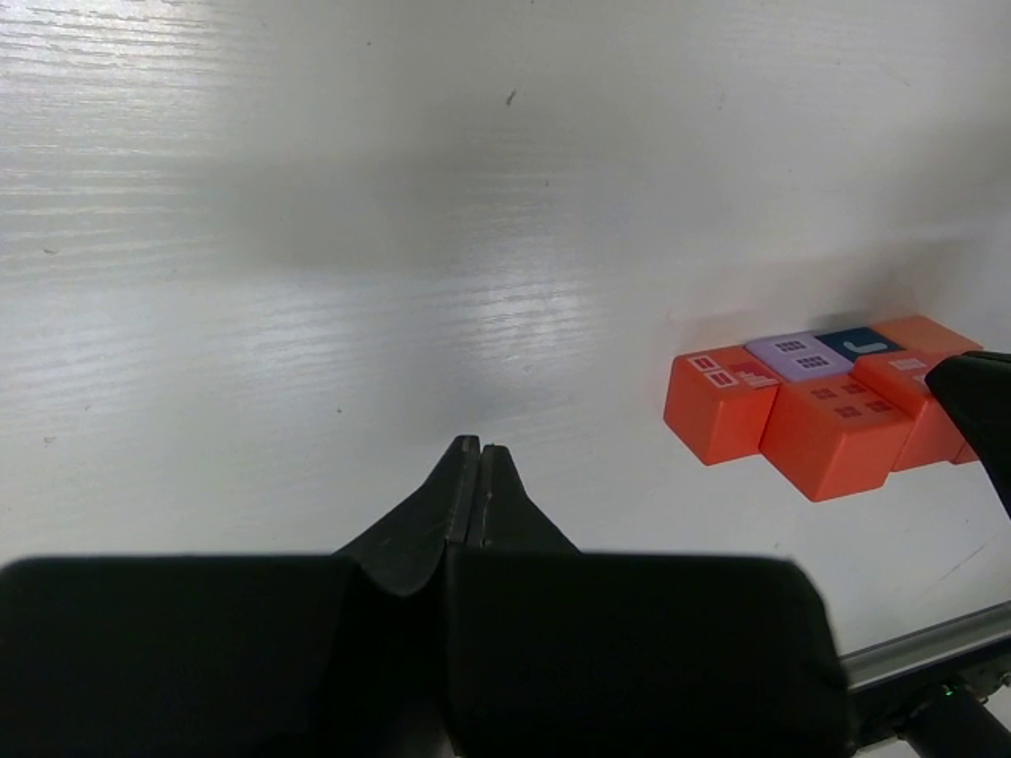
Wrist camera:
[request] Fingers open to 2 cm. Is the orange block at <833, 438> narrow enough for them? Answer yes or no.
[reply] No
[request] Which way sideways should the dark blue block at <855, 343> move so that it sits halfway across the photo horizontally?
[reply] Left
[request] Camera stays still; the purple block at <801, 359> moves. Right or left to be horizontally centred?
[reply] Left
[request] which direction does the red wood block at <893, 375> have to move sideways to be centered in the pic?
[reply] Left
